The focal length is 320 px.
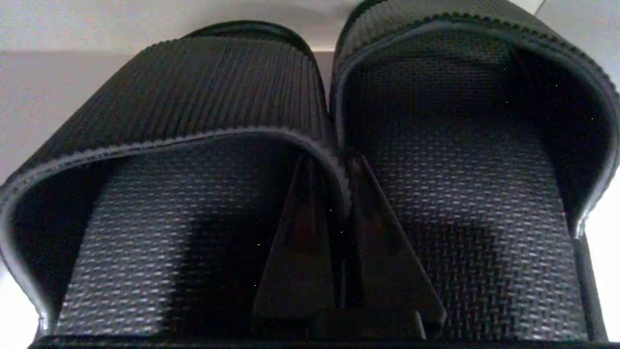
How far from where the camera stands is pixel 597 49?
0.798ft

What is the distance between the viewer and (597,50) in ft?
0.80

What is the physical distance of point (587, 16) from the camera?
22.4 centimetres

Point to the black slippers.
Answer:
(184, 116)
